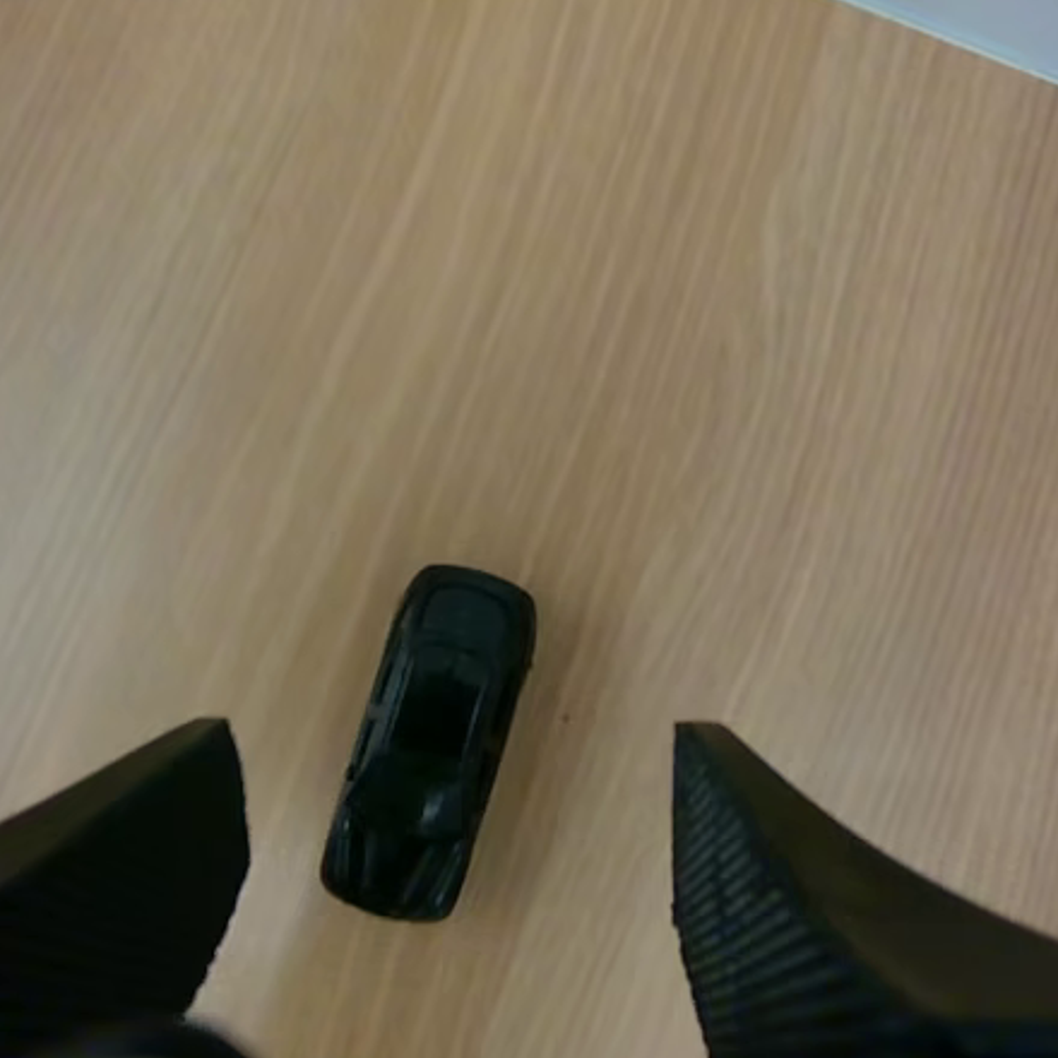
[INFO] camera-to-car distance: 17.6 cm
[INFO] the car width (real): 2.8 cm
